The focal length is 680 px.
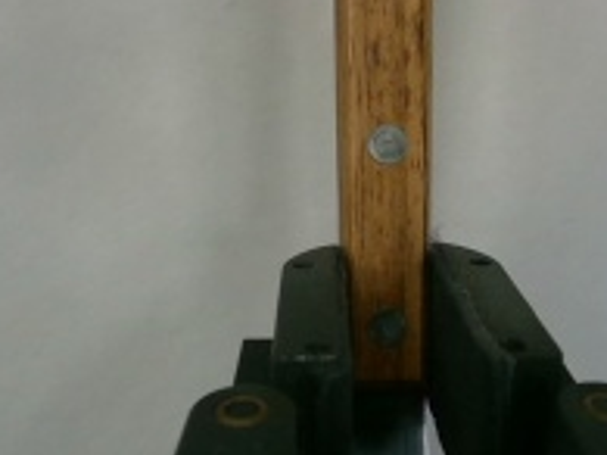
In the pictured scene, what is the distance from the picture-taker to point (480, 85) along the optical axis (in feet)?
0.477

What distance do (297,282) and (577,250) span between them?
7.7cm

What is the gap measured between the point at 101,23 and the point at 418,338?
97 millimetres

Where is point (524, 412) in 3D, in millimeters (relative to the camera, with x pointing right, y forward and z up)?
(23, 69, -19)

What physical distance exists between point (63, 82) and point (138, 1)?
2.3cm

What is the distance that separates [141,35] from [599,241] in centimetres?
10.5

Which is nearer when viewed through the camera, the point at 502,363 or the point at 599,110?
the point at 502,363

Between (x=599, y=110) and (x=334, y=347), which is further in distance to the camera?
(x=599, y=110)

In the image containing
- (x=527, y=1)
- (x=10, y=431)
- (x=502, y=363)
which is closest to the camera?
(x=502, y=363)

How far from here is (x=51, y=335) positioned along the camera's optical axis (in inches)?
5.19

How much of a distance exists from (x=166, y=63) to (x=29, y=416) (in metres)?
0.075

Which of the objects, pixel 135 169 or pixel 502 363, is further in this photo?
pixel 135 169

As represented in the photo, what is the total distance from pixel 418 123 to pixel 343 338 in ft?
0.100

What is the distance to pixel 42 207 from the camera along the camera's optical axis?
0.448 ft

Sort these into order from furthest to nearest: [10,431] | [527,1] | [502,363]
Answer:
[527,1]
[10,431]
[502,363]

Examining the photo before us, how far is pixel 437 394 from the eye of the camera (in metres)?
0.088

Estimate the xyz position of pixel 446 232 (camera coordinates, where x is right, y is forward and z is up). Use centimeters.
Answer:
(3.0, 13.9, -0.1)

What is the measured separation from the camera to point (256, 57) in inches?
5.68

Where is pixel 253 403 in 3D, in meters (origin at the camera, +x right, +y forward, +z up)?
(-0.005, 0.070, -0.018)

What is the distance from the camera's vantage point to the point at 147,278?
0.442 ft

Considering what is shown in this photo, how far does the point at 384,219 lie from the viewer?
8.8cm

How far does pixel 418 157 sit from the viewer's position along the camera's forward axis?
88mm

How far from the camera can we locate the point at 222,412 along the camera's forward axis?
2.70 inches
